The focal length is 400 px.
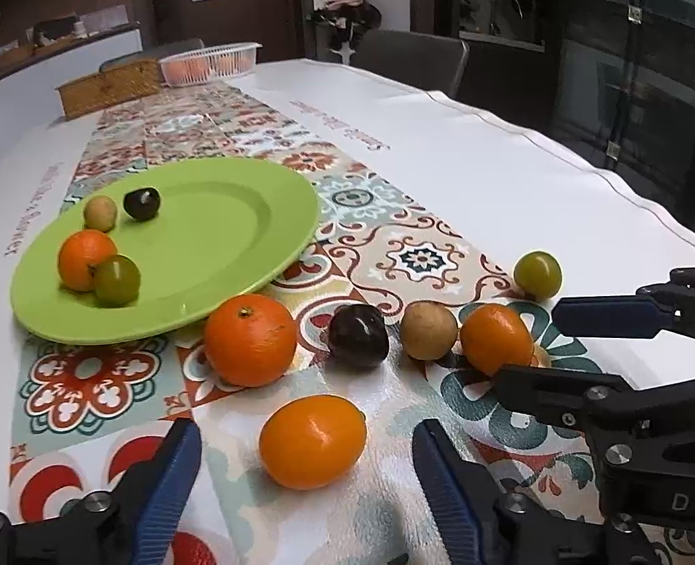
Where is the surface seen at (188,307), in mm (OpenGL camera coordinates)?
(-75, -11, -176)

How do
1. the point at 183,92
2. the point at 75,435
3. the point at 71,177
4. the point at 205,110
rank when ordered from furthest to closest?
the point at 183,92 > the point at 205,110 > the point at 71,177 > the point at 75,435

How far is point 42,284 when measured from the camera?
0.199 m

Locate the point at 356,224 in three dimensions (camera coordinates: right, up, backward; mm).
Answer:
(7, 40, -271)

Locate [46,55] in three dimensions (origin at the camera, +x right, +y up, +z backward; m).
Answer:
(-1.310, 1.098, -1.196)

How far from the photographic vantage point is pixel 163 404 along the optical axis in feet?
0.506

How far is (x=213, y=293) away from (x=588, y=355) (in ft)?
0.645

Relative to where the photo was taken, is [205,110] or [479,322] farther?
[205,110]

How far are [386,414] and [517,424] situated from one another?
2.25 inches

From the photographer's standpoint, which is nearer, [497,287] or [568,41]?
[497,287]

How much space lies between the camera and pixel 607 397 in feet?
0.303

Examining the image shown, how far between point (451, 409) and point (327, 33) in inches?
93.12

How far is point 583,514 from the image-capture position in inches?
4.53

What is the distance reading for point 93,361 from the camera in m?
0.172

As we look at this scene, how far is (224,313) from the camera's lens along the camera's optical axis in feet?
0.510

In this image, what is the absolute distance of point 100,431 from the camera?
141 millimetres

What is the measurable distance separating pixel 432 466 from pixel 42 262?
0.272 meters

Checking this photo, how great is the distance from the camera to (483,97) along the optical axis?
2.066 m

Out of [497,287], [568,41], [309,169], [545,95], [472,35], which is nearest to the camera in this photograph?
[497,287]

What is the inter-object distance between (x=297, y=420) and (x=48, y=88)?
2012mm

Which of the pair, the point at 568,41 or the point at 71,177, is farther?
the point at 568,41

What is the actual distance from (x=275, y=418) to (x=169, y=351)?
0.278ft

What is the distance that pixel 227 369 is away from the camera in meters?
0.149
